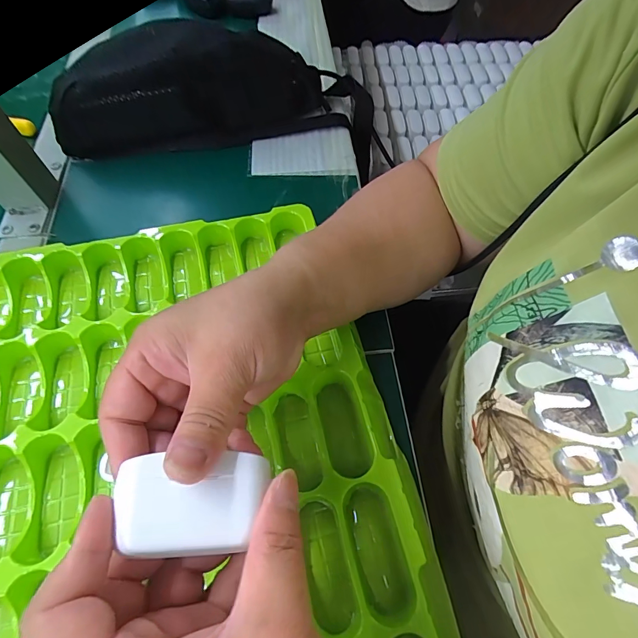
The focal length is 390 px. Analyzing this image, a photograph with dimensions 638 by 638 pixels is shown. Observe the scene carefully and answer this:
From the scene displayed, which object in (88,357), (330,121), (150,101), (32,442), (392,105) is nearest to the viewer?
(32,442)

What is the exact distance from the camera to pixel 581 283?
0.188 metres

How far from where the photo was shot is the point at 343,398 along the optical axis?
0.971ft

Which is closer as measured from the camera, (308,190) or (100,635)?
(100,635)

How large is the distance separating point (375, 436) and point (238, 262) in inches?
7.44

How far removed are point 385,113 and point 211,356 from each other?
67.4 centimetres

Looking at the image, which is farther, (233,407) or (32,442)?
(32,442)

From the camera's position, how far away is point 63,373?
30.2 centimetres

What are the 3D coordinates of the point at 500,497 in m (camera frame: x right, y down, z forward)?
(0.096, 0.094, 0.207)

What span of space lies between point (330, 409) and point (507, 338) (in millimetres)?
135

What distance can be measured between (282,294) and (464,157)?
17.1 centimetres

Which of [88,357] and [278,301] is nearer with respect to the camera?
[278,301]

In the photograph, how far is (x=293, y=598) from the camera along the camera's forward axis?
140 millimetres

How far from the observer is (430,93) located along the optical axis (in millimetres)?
730

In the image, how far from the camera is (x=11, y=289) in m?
0.324

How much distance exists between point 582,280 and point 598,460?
0.273 ft

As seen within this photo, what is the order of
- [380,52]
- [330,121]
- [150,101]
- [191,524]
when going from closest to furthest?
[191,524]
[150,101]
[330,121]
[380,52]

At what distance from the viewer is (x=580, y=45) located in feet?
0.635

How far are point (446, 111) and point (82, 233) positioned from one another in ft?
2.062

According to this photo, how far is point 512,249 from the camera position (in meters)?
0.251

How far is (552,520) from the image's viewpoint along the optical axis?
0.185 m

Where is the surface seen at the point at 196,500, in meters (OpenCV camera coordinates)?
(-0.052, 0.077, 0.166)

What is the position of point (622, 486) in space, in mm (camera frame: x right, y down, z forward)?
(131, 72, 169)
